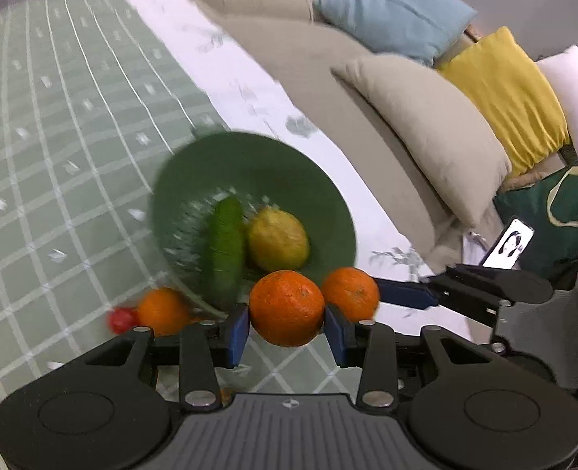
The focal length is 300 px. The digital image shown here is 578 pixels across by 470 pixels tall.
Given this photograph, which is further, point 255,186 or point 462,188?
point 462,188

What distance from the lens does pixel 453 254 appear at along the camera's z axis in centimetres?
51.4

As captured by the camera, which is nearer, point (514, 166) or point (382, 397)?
point (382, 397)

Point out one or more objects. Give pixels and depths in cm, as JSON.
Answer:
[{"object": "tabletop", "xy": [46, 171], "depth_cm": 25.3}, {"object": "orange", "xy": [286, 309], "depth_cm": 13.8}]

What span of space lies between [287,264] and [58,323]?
8.94 inches

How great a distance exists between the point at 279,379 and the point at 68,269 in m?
0.232

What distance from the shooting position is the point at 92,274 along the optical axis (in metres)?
0.239

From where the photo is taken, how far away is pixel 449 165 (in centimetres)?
50.1

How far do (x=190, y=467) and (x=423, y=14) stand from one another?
1088mm

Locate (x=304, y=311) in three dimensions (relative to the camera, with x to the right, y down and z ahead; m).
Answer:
(0.007, 0.036, 0.139)

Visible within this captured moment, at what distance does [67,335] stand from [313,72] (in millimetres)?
612

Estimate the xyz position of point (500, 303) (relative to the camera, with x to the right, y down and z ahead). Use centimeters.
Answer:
(13.1, 4.2, 15.1)

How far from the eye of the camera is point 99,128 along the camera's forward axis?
12.02 inches

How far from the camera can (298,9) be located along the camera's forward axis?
74.1 cm

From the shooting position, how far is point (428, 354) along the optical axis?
0.080m

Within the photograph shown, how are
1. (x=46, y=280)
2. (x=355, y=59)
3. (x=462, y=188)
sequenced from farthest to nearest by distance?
(x=355, y=59) → (x=462, y=188) → (x=46, y=280)

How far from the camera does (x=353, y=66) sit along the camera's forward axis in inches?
22.10

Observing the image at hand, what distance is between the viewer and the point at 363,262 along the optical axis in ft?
1.285
